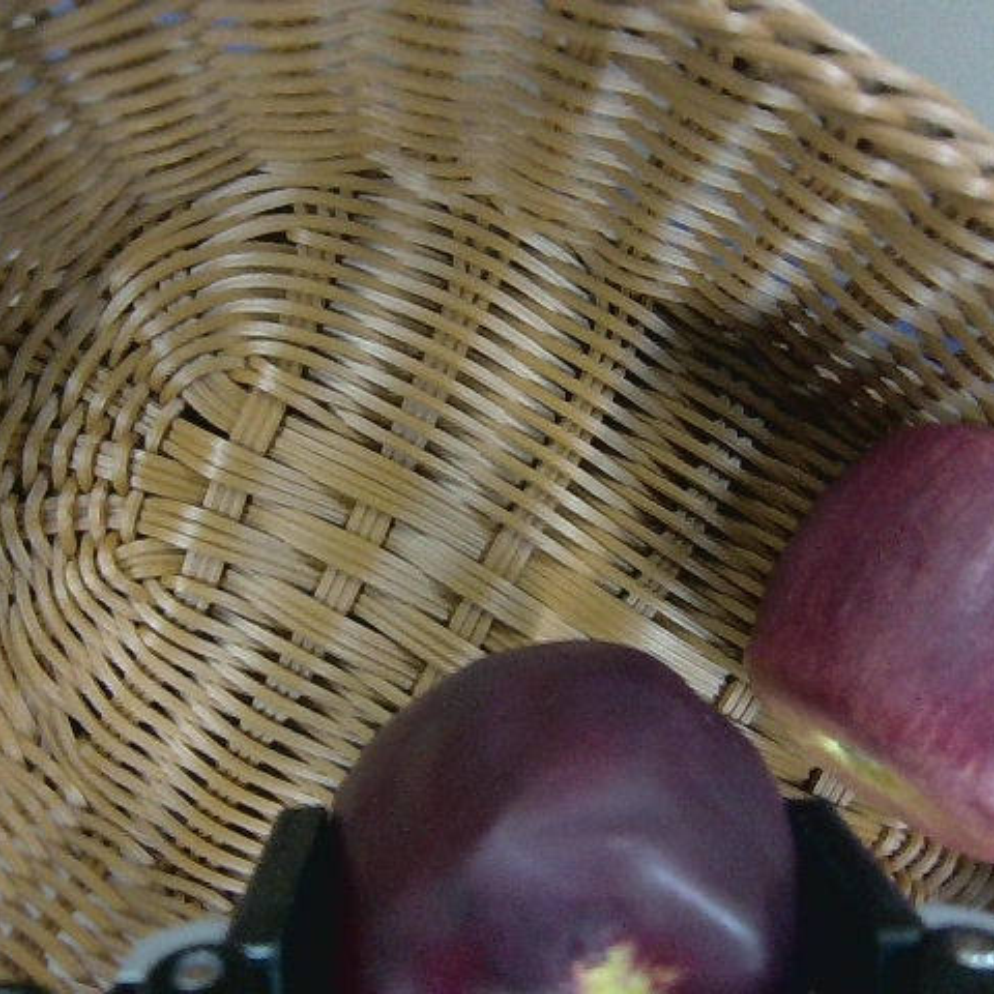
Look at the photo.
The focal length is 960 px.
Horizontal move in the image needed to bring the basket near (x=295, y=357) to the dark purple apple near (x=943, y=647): right.
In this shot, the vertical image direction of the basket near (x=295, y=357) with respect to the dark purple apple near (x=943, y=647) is up.
